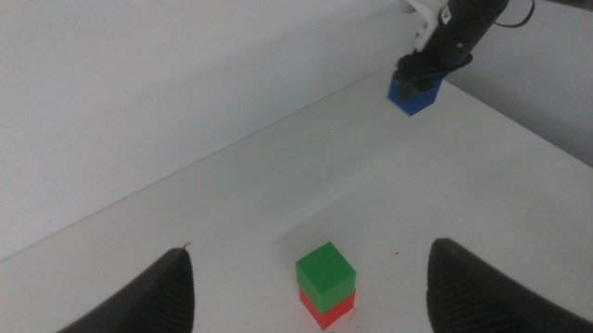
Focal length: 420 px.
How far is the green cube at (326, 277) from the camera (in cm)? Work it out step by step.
Real size ≈ 6.6 cm
Opposite edges: (310, 253), (342, 299)
Size in the image = sqrt((342 - 310)^2 + (299 - 253)^2) = 56 px
Distance = focal length * real size / size in the image = 420 * 6.6 / 56 = 49.5 cm
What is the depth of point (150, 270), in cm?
10.0
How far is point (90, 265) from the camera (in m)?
0.61
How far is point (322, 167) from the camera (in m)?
0.74
